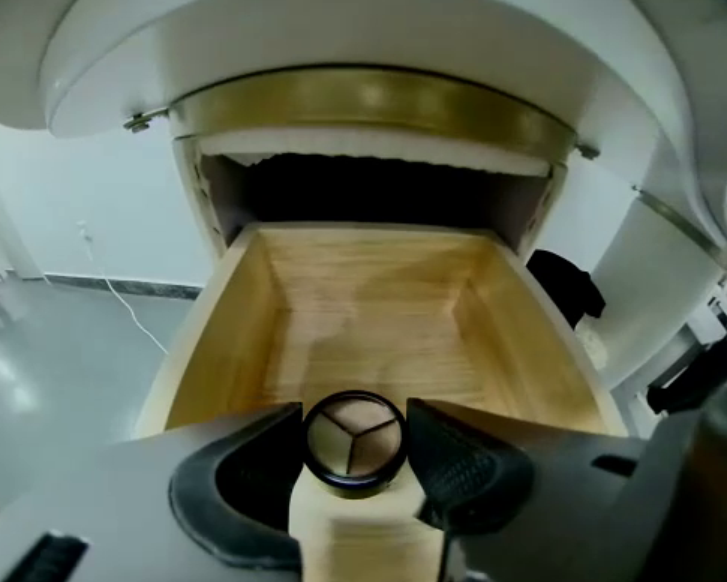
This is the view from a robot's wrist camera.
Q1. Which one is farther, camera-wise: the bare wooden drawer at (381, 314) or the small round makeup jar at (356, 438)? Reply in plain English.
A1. Between the bare wooden drawer at (381, 314) and the small round makeup jar at (356, 438), the more distant from the lens is the bare wooden drawer.

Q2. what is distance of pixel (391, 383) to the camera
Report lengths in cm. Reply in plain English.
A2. The distance from the camera to pixel (391, 383) is 18.8 cm.

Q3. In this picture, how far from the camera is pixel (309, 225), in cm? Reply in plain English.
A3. The estimated depth of pixel (309, 225) from the camera is 17.5 cm.

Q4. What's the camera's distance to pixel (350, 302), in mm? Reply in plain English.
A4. The camera is separated from pixel (350, 302) by 231 mm.

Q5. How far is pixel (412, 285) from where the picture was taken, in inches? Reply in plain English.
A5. Seen from the camera, pixel (412, 285) lies at a depth of 8.6 in.

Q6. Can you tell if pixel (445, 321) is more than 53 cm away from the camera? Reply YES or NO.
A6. NO

